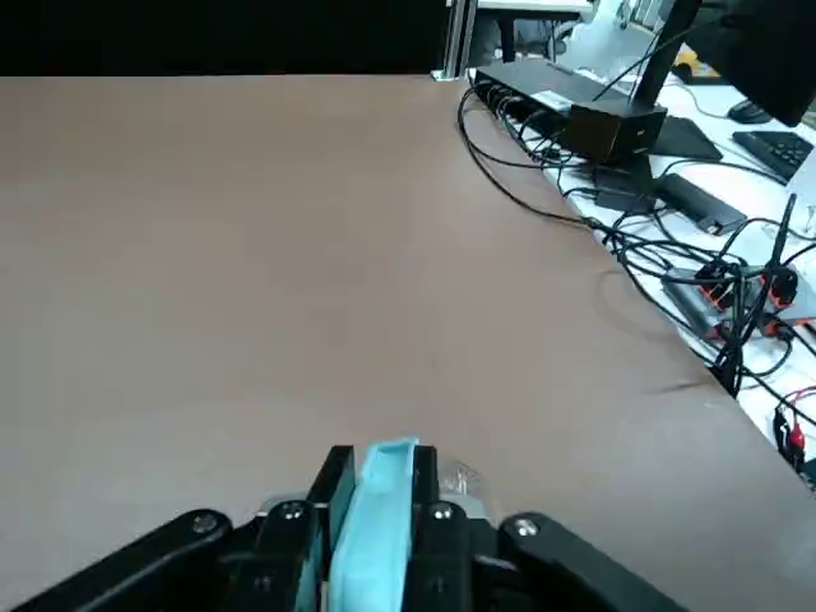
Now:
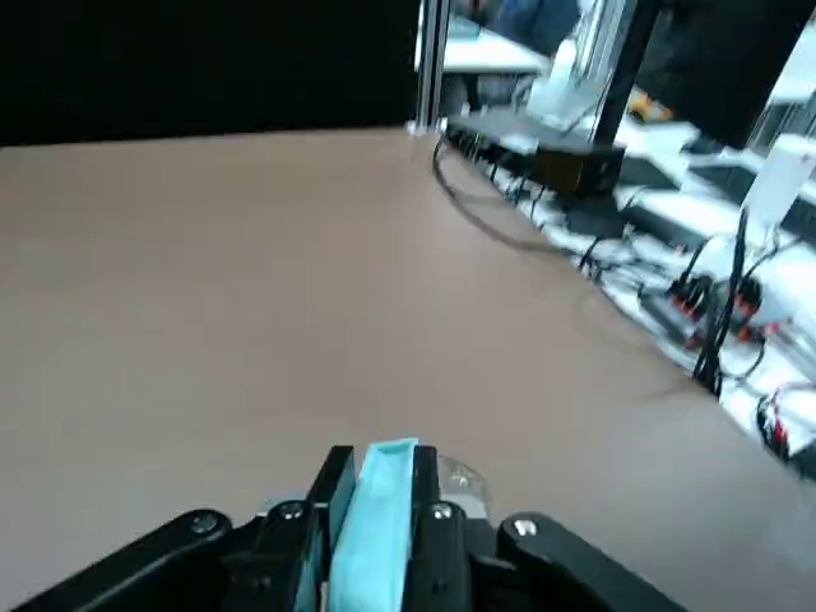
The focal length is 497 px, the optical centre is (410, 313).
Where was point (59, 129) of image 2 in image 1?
[66, 61]
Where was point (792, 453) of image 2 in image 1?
[807, 460]
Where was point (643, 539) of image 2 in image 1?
[642, 543]
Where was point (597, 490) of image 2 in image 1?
[600, 487]
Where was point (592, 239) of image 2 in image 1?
[620, 212]
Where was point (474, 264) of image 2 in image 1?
[493, 234]
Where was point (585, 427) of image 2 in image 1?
[594, 420]
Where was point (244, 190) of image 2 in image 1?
[257, 139]
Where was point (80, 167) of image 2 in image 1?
[89, 105]
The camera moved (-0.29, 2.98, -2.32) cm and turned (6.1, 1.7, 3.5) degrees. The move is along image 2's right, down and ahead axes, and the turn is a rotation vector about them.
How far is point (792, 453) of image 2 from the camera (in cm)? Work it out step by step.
Same point in image 1: (807, 460)
Lens distortion: small
Corrected for the turn = (807, 460) rotated by (-6.1, -1.7, -3.5) degrees = (807, 491)
Shift in y = 491 − 453 = 38 px
Pixels from centre = 491 − 313 = 178 px
Depth = (focal length × move down − pixels from centre × move ahead) / shift = (497 × 2.98 − 178 × (-2.32)) / 38 = (1481.06 − (-412.96)) / 38 = 1894.02 / 38 = 49.8 cm
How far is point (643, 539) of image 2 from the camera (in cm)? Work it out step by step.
Same point in image 1: (642, 543)
Lens distortion: small
Corrected for the turn = (642, 543) rotated by (-6.1, -1.7, -3.5) degrees = (652, 592)
Shift in y = 592 − 539 = 53 px
Pixels from centre = 592 − 313 = 279 px
Depth = (focal length × move down − pixels from centre × move ahead) / shift = (497 × 2.98 − 279 × (-2.32)) / 53 = (1481.06 − (-647.28)) / 53 = 2128.34 / 53 = 40.2 cm
